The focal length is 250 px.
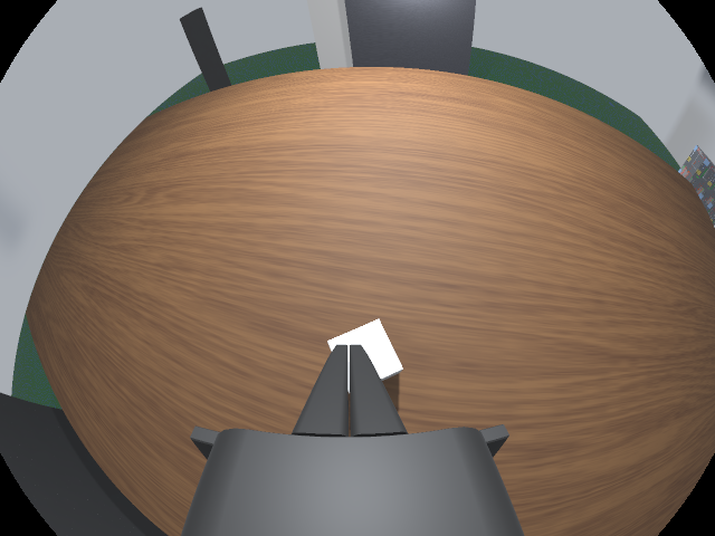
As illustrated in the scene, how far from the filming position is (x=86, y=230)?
286 mm

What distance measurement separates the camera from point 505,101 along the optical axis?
31.0cm

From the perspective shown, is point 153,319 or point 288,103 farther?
point 288,103

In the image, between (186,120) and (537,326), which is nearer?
(537,326)

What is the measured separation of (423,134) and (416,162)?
59 mm

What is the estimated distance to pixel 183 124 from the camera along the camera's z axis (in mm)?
394

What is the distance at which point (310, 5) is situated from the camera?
4.223 ft

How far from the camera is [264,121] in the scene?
321mm

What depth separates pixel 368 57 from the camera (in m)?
0.999

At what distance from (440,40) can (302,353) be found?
55.99 inches

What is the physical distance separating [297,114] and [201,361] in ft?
1.117

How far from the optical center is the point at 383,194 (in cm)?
21.9

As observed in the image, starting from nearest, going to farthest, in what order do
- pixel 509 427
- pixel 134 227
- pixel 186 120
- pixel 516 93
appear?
pixel 509 427
pixel 134 227
pixel 516 93
pixel 186 120

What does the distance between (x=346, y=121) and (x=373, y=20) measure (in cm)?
114.4

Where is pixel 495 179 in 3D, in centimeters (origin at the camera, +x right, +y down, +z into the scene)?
(14.2, -9.1, 22.0)

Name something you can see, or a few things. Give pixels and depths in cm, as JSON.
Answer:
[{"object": "cube", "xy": [373, 346], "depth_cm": 12.9}]

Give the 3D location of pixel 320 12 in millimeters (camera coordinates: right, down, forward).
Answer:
(-329, -2244, 1361)

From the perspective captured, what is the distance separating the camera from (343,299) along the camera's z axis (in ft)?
0.579
